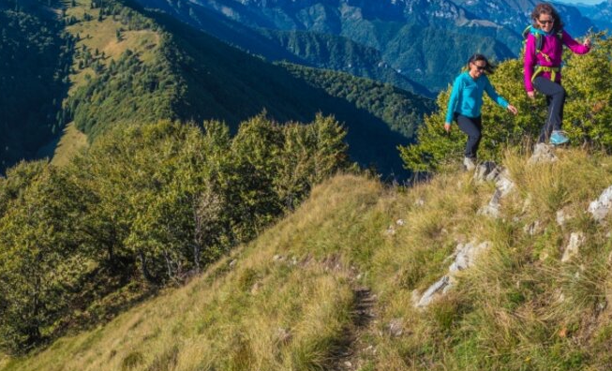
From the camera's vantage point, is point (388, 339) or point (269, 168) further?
point (269, 168)

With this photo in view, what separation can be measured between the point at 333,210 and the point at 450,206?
5.78 m

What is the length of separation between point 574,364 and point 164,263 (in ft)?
107

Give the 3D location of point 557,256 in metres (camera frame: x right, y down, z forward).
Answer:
(3.32, 0.97, 7.00)

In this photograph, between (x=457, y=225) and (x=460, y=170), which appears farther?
(x=460, y=170)

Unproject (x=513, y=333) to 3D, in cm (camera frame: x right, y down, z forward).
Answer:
(241, 177, 609)

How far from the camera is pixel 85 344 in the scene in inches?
864

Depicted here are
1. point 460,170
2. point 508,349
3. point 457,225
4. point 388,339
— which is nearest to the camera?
point 508,349

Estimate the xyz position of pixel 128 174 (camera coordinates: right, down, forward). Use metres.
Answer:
(-14.77, -0.84, 38.73)

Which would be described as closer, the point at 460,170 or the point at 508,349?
the point at 508,349

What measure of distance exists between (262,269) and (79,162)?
2322 inches

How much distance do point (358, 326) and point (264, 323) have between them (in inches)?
76.0

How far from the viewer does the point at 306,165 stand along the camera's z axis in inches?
1228

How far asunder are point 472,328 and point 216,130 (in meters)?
40.7

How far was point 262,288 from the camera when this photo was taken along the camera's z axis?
40.6ft

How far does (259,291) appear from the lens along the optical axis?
1220cm

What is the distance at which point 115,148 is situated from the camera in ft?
203

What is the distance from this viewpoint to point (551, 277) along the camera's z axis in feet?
22.1

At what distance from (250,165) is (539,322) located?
28.7 m

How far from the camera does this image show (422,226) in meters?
10.3

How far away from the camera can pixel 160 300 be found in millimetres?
21274

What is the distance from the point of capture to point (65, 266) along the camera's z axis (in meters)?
32.3

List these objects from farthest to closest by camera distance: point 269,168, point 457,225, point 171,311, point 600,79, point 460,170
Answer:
1. point 269,168
2. point 600,79
3. point 171,311
4. point 460,170
5. point 457,225
